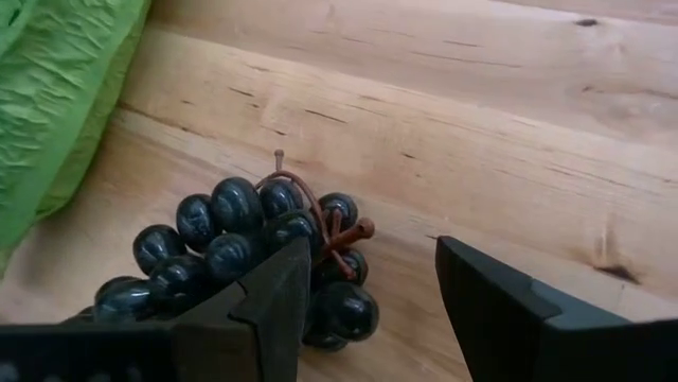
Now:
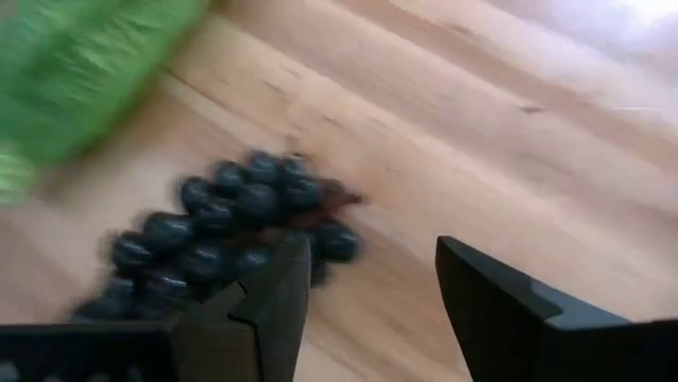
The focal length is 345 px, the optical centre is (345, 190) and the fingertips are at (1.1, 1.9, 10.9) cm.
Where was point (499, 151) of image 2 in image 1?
[553, 92]
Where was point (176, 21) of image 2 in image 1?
[111, 44]
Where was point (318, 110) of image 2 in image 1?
[298, 106]
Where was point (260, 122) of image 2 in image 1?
[233, 138]
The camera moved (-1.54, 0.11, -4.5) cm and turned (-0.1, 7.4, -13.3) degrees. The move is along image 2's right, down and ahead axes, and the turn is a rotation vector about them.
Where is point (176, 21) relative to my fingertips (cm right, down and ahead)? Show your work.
Same point in image 1: (111, 44)
Lens distortion: small
Without the rotation = (111, 44) rotated by (0.1, -7.4, 13.3) degrees = (86, -31)
Shift in x = 86 - 176 = -90 px
Pixels from centre = 86 - 345 = -259 px
Depth = (focal length * move right - pixels from centre * move ahead) / shift = (345 * (-1.54) - (-259) * (-4.5)) / (-90) = (-531.3 - 1165.5) / (-90) = -1696.8 / (-90) = 18.9 cm
Right of the camera ~ -9.4 cm
Down from the camera ~ -9.4 cm
Offset = (right, down, depth) - fingertips = (-9.4, -9.4, 18.9) - (1.1, 1.9, 10.9) = (-10.5, -11.3, 8.0) cm
Would the fingertips close on that exact spot? no
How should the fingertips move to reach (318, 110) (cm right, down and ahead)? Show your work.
Same point in image 1: (298, 106)
Lens distortion: small
Without the rotation = (298, 106) rotated by (0.1, -7.4, 13.3) degrees = (273, 89)
Shift in x = 273 - 318 = -45 px
Pixels from centre = 273 - 345 = -72 px
Depth = (focal length * move right - pixels from centre * move ahead) / shift = (345 * (-1.54) - (-72) * (-4.5)) / (-45) = (-531.3 - 324) / (-45) = -855.3 / (-45) = 19.0 cm
Right of the camera = (x - centre x) * depth / focal length = (318 - 345) * 19.0 / 345 = -1.5 cm
Down from the camera = (y - centre y) * depth / focal length = (110 - 190) * 19.0 / 345 = -4.4 cm
Offset = (right, down, depth) - fingertips = (-1.5, -4.4, 19.0) - (1.1, 1.9, 10.9) = (-2.6, -6.3, 8.1) cm
Would the fingertips close on that exact spot? no
